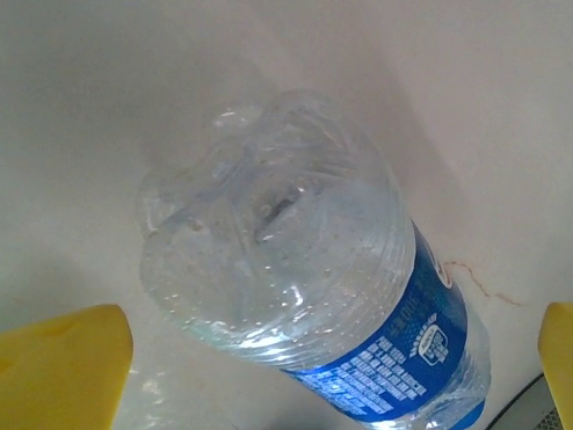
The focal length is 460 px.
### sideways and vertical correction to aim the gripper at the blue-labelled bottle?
Left: 1.0 centimetres, up: 1.4 centimetres.

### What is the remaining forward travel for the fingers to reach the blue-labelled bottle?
0.5 centimetres.

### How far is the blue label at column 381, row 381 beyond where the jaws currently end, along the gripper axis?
0.9 centimetres.

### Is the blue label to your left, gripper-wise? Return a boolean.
False

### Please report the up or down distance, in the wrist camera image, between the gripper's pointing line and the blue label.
Down: 2.8 centimetres.

